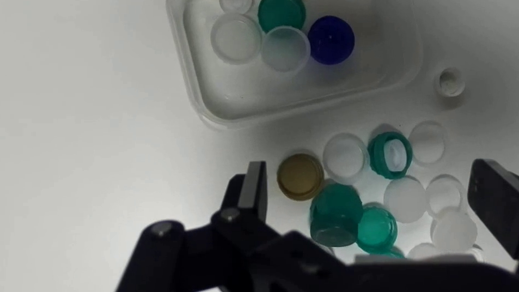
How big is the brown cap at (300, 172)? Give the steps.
True size ≈ 4.0 cm
Endpoints: (300, 153), (300, 200)
Apparent size = 200 − 153 = 47 px
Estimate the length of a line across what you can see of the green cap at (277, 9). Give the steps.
True size ≈ 4.0 cm
Endpoints: (258, 12), (305, 7)
Apparent size = √((305 − 258)² + (12 − 7)²) = 47 px
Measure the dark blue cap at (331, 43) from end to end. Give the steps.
True size ≈ 4.1 cm
Endpoints: (327, 16), (335, 64)
Apparent size = √((335 − 327)² + (64 − 16)²) = 49 px
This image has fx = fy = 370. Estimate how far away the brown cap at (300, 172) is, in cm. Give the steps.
Distance from the camera = focal length × true size ÷ apparent size = 370 × 4.0 ÷ 47 = 31.5 cm
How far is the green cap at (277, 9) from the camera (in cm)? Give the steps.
Distance from the camera = focal length × true size ÷ apparent size = 370 × 4.0 ÷ 47 = 31.5 cm
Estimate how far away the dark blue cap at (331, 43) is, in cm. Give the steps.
Distance from the camera = focal length × true size ÷ apparent size = 370 × 4.1 ÷ 49 = 31.0 cm
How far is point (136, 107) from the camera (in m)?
0.30
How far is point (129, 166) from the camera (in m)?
0.30
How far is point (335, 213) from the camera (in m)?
0.30
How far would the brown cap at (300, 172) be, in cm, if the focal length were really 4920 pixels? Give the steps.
Distance from the camera = focal length × true size ÷ apparent size = 4920 × 4.0 ÷ 47 = 418.7 cm
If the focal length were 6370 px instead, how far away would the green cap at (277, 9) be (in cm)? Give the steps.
Distance from the camera = focal length × true size ÷ apparent size = 6370 × 4.0 ÷ 47 = 542.1 cm
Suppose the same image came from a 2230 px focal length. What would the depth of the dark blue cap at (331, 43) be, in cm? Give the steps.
Distance from the camera = focal length × true size ÷ apparent size = 2230 × 4.1 ÷ 49 = 186.6 cm
